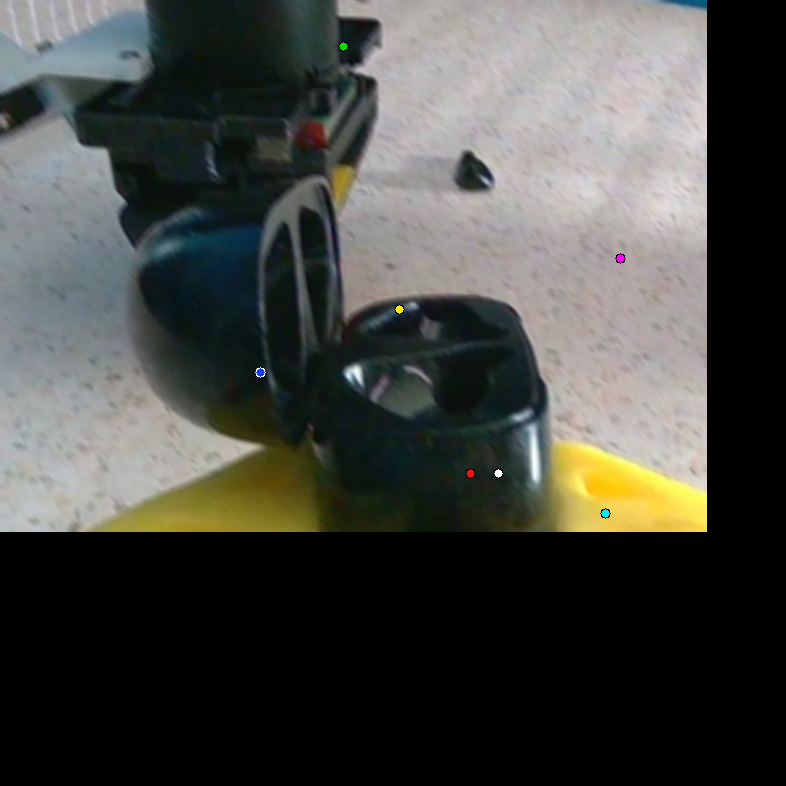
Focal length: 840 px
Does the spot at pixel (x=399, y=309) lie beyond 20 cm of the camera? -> no
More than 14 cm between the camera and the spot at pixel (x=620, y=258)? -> yes
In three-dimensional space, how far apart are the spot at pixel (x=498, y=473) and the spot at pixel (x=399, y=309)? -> 3.3 cm
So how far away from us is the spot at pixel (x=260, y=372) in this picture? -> 6.8 cm
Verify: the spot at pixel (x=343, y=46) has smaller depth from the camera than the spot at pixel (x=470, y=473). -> no
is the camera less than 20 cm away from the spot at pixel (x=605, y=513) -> yes
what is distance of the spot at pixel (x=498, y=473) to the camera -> 6.4 cm
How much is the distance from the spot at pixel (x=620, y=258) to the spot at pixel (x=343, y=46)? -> 14.9 cm
